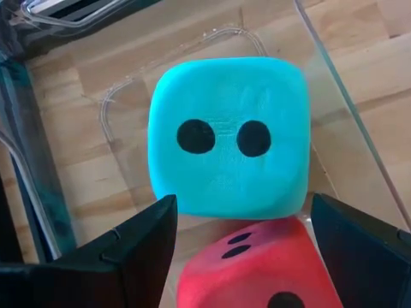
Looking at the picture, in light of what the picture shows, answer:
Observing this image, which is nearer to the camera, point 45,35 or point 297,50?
point 297,50

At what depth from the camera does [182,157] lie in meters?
0.134

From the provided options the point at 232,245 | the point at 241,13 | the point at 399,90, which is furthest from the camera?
the point at 241,13

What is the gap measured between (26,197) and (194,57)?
0.587 ft

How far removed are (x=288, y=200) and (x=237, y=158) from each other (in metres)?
0.031

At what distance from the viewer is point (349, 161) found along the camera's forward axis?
7.69 inches

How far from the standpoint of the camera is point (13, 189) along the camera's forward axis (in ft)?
0.839

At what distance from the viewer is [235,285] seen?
0.129 meters

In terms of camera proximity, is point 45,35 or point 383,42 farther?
point 45,35

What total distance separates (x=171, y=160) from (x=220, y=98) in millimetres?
38

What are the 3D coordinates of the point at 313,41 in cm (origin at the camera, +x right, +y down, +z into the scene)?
(8.1, -8.4, 20.3)

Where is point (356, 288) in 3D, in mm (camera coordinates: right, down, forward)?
(42, 38, 74)

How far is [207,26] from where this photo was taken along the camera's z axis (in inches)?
8.68

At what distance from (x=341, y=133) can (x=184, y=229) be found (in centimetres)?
14.1

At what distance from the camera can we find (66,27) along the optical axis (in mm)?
239

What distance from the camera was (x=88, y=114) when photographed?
0.242 meters

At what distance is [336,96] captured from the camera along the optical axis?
0.650ft
